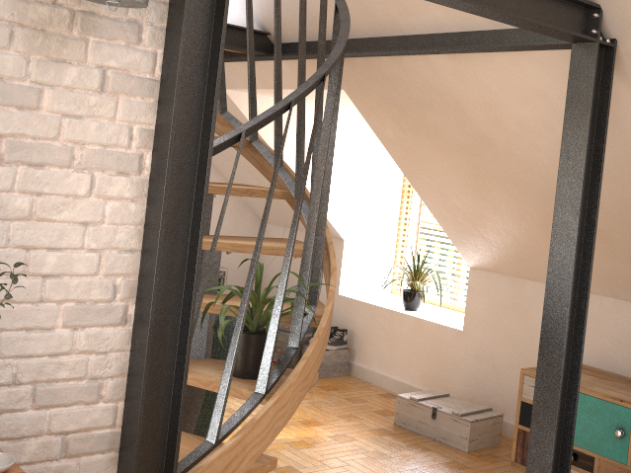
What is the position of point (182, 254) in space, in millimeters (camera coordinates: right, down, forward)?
(-383, 49, 2563)

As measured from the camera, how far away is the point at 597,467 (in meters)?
4.79

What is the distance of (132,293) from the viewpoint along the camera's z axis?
8.31 feet

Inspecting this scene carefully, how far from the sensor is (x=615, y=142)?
4.17 metres

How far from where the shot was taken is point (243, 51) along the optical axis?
5.47 meters

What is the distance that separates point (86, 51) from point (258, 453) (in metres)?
1.49

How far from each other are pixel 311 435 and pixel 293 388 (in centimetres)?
255

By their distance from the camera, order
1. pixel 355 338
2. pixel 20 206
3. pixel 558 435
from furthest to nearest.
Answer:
pixel 355 338
pixel 558 435
pixel 20 206

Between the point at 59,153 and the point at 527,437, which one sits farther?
the point at 527,437

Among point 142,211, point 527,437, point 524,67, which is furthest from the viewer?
point 527,437

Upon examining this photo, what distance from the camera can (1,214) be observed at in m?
2.28

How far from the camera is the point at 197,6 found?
2.48 meters

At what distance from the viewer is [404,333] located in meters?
6.88

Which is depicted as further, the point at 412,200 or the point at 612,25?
the point at 412,200

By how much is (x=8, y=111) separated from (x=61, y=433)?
0.88 metres

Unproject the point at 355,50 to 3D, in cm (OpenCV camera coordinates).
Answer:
(22, -103, 479)

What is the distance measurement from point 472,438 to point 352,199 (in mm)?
2545

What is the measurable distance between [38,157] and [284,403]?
4.31 feet

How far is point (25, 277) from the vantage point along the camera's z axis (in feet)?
7.69

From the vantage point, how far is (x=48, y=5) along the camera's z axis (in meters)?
2.27

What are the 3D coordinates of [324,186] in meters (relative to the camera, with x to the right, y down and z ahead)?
(0.04, -0.21, 3.59)

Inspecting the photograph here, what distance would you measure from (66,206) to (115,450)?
2.35 feet

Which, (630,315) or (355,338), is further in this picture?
(355,338)
